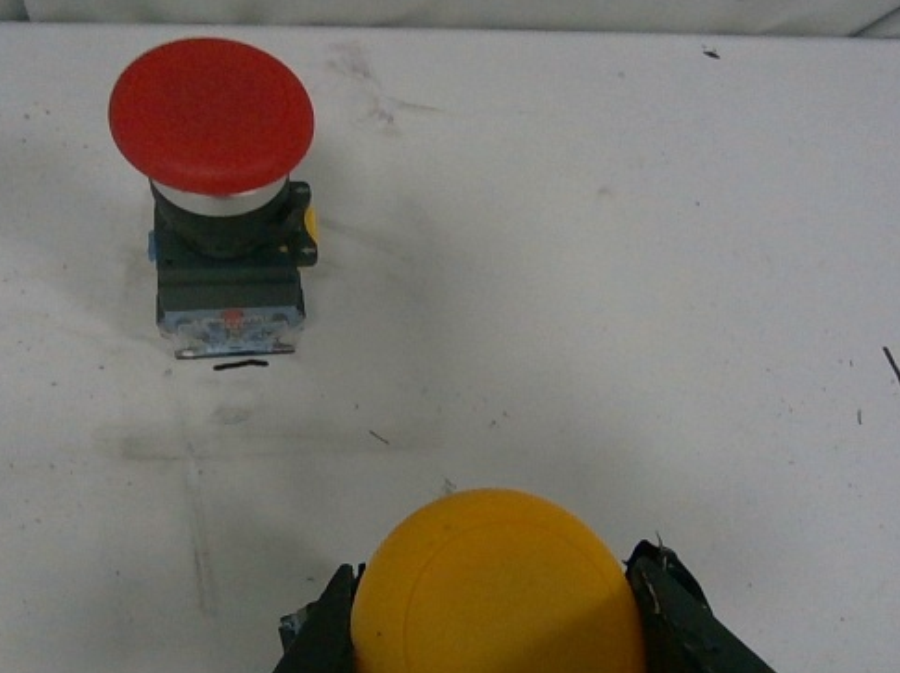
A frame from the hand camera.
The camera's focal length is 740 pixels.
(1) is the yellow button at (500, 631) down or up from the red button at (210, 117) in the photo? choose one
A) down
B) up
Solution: A)
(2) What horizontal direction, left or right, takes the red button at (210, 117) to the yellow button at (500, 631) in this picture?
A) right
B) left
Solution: A)
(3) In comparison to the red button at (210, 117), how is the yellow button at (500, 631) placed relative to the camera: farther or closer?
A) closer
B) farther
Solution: A)
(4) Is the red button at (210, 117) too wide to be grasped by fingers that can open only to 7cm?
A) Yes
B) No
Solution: B)
